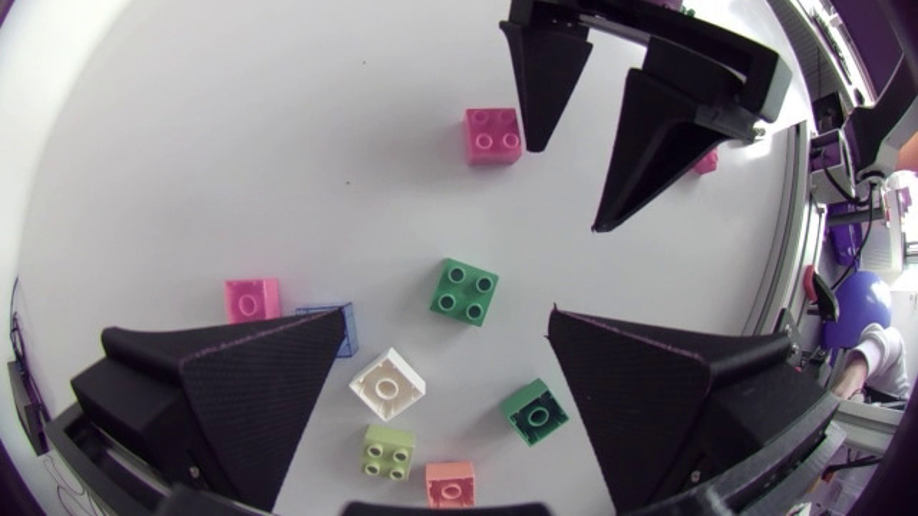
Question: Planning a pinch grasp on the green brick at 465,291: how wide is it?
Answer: 3.2 centimeters.

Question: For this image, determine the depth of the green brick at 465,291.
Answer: 17.7 centimeters.

